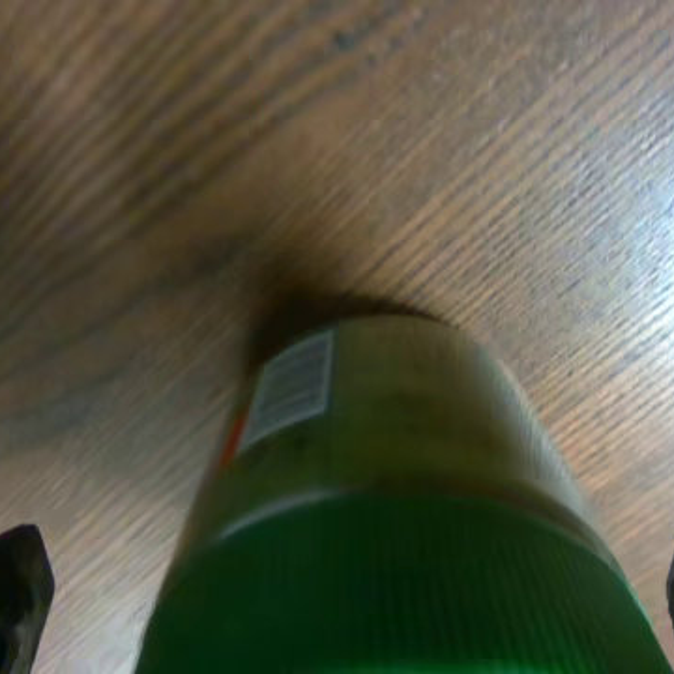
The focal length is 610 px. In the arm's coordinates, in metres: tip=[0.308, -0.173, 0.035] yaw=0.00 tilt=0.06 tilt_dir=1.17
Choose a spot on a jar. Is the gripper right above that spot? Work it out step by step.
Jar: pixel (390, 487)
Going straight down, the gripper lands at: (359, 421)
Error right in the image ≈ 0.003 m
Error up in the image ≈ 0.027 m (as if seen from straight overhead; perspective puts the point's pixel below the landing spot)
Image right, in the arm's axes = (cos(yaw), sin(yaw)) = (cos(0.00), sin(0.00)) = (1.000, 0.000)
Image up, in the arm's axes = (-sin(yaw), cos(yaw)) = (0.000, 1.000)
Move = error right × image right + error up × image up = 0.003 × (1.000, 0.000) + 0.027 × (0.000, 1.000) = (0.003, 0.027) m
Goal = tip + move = (0.308, -0.173) + (0.003, 0.027) = (0.311, -0.146) m
Distance to move = √(0.003² + 0.027²) = 0.027 m
Lined up (within 0.02 m)? 0.027 ≥ 0.02, so no
